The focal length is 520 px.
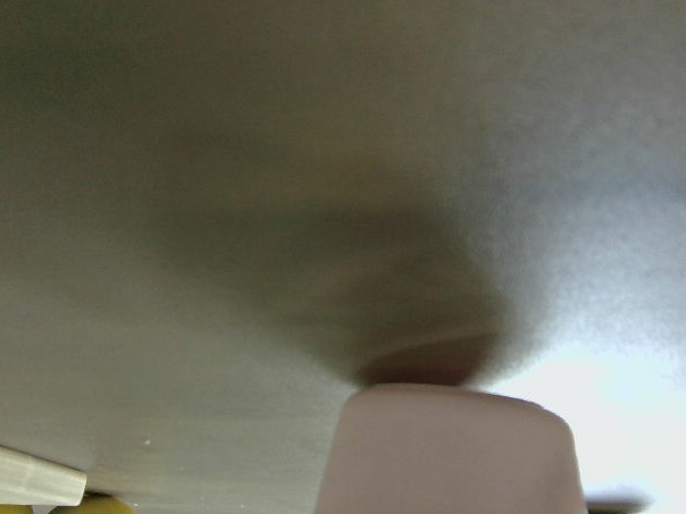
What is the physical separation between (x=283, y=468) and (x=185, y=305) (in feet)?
0.600

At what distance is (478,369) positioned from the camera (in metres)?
0.130

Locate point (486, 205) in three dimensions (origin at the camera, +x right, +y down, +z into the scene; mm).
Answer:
(20, -7, 73)

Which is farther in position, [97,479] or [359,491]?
[97,479]

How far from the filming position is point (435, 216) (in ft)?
0.248

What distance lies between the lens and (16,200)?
7.6 cm

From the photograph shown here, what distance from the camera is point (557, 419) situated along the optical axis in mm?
111

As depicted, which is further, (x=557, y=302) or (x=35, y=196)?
(x=557, y=302)

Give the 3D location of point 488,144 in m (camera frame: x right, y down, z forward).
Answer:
(0.018, -0.014, 0.063)

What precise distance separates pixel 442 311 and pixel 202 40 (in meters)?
0.069

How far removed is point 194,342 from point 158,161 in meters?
0.062

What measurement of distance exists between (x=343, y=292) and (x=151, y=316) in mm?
41

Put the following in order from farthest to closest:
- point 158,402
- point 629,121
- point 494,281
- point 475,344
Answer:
point 158,402
point 475,344
point 494,281
point 629,121

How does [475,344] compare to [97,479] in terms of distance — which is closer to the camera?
[475,344]

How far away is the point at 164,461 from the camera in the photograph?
0.836 ft

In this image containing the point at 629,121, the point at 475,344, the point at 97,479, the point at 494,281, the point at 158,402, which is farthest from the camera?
the point at 97,479

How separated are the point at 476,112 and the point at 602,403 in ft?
0.414

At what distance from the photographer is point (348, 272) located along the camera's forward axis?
0.297 feet

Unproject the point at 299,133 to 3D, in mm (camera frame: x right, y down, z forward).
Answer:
(-5, -15, 62)

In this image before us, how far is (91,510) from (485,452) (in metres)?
0.361

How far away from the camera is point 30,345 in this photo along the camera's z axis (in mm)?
126

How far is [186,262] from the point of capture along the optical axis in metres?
0.090

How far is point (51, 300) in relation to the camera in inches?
4.09
